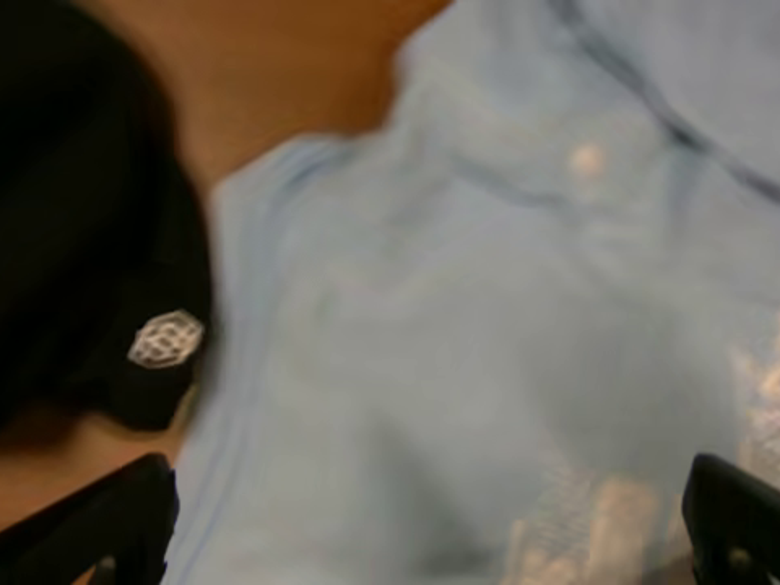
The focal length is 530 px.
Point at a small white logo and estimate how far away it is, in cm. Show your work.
Pixel: (168, 338)
Edge pixels: (146, 322), (184, 360)
Apparent span = √((184 - 146)² + (360 - 322)²) = 54 px
Physical span ≈ 1.9 cm
Distance from the camera = focal length × physical span / apparent span = 530 × 1.9 / 54 = 18.6 cm
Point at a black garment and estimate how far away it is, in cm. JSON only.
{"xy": [60, 234], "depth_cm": 16.8}
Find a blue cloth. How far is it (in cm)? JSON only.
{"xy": [602, 277], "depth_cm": 22.2}
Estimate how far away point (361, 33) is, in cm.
21.9
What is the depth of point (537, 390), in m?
0.21
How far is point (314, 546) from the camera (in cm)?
19.9
